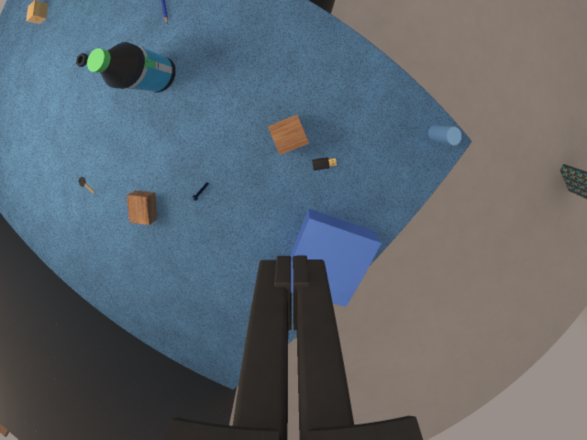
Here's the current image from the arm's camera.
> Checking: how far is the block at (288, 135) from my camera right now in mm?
366 millimetres
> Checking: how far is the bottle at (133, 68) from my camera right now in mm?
259 millimetres
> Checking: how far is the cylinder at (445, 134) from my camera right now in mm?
342 millimetres
